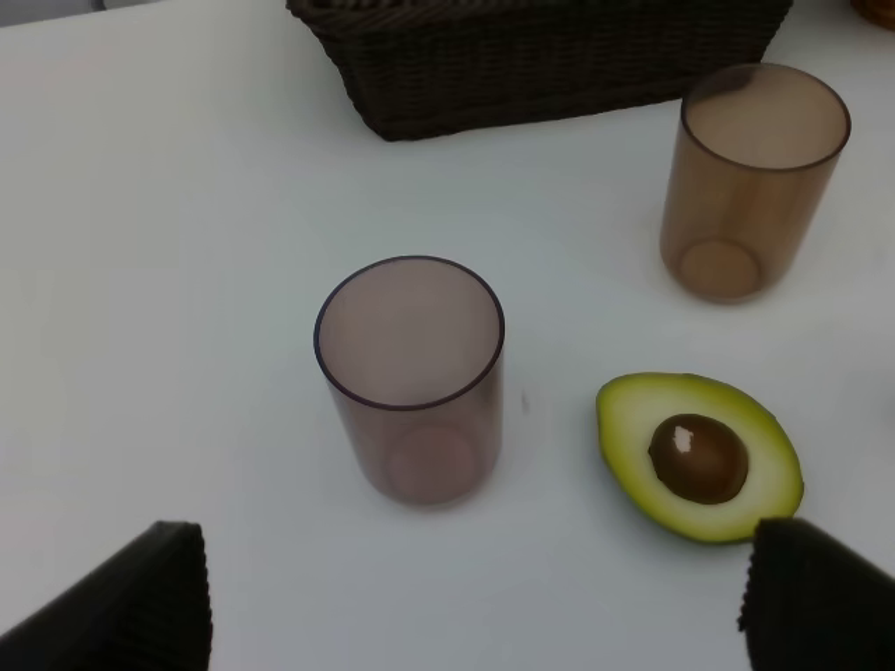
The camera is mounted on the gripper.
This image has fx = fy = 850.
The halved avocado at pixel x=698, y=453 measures 7.6 cm across.
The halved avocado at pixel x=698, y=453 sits 34.1 cm from the camera.
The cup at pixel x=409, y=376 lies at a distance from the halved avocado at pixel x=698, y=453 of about 13.3 cm.
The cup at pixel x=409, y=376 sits 39.5 cm from the camera.
